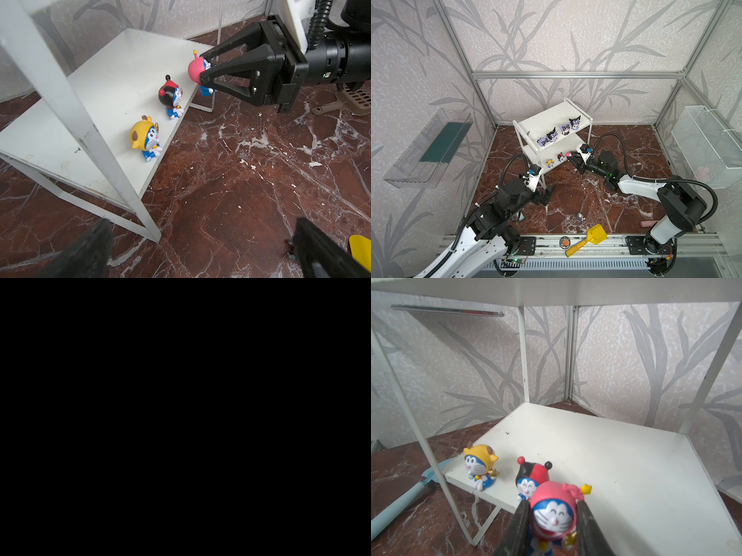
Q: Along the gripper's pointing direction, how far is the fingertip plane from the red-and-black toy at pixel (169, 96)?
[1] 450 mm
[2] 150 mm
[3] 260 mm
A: 2
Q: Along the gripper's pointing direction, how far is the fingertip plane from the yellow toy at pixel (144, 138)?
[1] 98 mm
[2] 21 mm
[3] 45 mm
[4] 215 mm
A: 1
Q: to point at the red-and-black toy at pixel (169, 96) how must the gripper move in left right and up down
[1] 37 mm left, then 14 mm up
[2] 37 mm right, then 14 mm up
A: 1
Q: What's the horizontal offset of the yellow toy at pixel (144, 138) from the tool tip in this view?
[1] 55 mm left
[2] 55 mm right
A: 1
